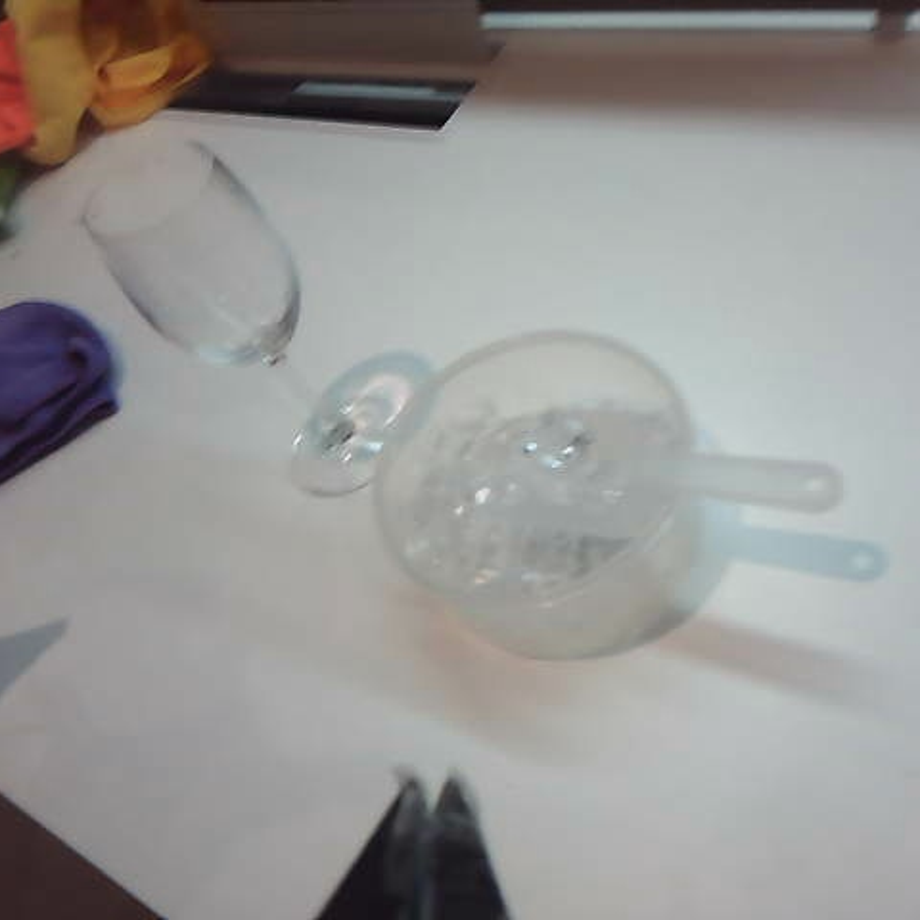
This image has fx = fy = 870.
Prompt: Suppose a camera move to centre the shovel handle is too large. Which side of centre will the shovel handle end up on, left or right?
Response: Left

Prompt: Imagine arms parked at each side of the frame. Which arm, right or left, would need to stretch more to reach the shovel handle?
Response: Left

